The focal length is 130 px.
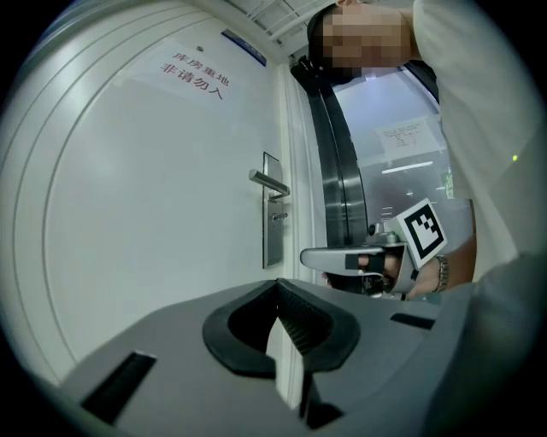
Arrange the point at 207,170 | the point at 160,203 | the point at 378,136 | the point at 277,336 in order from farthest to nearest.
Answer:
the point at 378,136
the point at 277,336
the point at 207,170
the point at 160,203

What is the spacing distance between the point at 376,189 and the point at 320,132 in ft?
1.546

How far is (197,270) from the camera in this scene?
199 millimetres

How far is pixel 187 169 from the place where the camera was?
204 mm

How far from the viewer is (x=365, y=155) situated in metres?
0.605

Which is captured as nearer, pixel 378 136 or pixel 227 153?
pixel 227 153

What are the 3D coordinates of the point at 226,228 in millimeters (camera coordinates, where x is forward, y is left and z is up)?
(256, 99, -22)

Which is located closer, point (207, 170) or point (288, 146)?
point (207, 170)

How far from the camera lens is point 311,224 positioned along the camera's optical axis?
0.427m

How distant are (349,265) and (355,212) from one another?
0.620m

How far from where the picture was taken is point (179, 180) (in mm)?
193

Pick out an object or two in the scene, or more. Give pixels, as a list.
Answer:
- paper notice (195,76)

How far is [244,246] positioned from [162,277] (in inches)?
6.80

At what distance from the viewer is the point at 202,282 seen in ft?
0.662

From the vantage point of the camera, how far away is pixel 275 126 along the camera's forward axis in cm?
42.2

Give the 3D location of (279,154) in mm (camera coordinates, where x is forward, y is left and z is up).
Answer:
(418, -18, 217)

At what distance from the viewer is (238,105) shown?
29.9 centimetres

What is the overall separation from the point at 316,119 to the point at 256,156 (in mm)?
674
